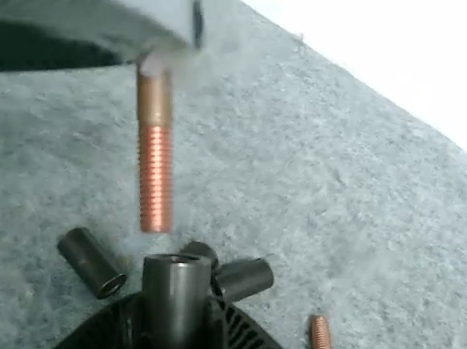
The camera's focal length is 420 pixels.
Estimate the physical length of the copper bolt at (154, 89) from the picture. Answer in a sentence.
My estimate is 41 mm.
